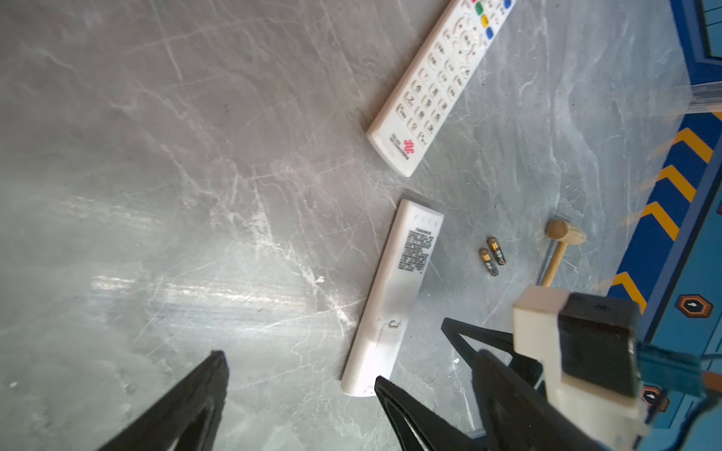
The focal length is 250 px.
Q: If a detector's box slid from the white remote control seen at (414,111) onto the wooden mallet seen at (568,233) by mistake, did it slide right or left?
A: Right.
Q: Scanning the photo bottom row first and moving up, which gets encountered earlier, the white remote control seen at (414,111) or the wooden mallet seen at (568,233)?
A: The wooden mallet.
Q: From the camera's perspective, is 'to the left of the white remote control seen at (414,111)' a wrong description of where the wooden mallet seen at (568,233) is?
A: Yes.
